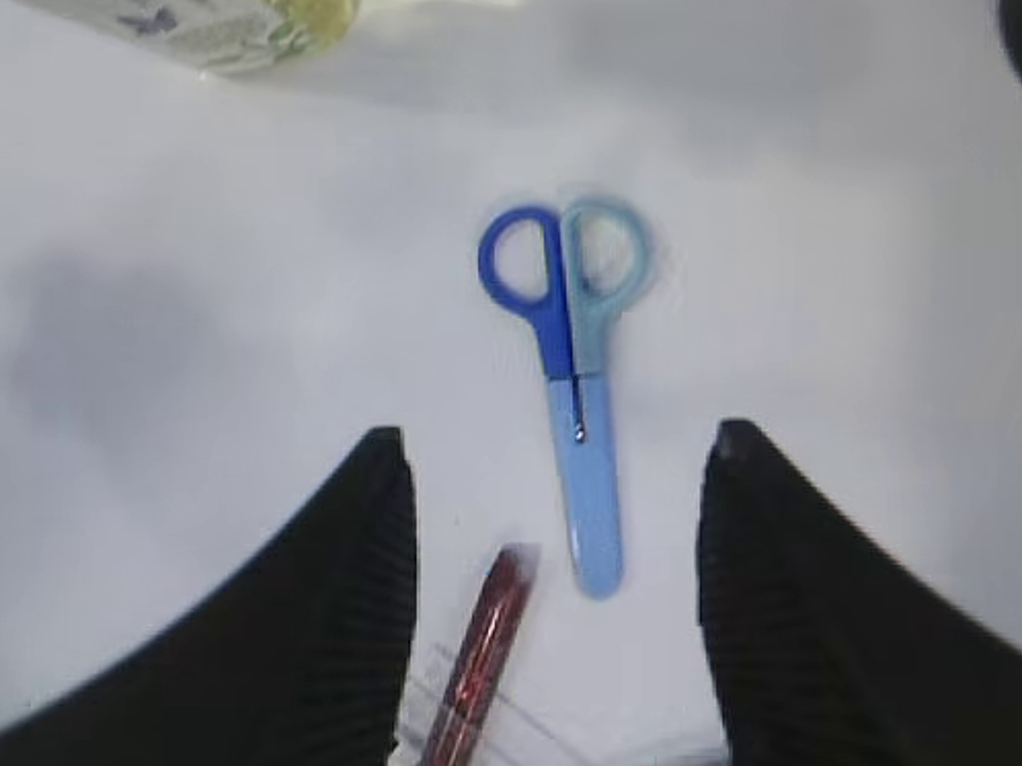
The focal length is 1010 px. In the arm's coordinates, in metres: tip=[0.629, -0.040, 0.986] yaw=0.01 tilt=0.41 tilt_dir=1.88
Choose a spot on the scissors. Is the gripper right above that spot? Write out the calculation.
Scissors: pixel (575, 383)
Spot straight below the gripper: (618, 298)
Offset right in the picture: about -0.013 m
Offset up in the picture: about -0.025 m
Picture right, in the arm's axes = (cos(yaw), sin(yaw)) = (cos(0.01), sin(0.01)) = (1.000, 0.010)
Picture up, in the arm's axes = (-sin(yaw), cos(yaw)) = (-0.010, 1.000)
Move = offset right * picture right + offset up * picture up = -0.013 * (1.000, 0.010) + (-0.025) * (-0.010, 1.000) = (-0.013, -0.025) m
New position = tip + move = (0.629, -0.040) + (-0.013, -0.025) = (0.616, -0.065) m
Distance to move = sqrt((-0.013)^2 + (-0.025)^2) = 0.028 m
Lined up (within 0.02 m)? 0.028 >= 0.02, so no
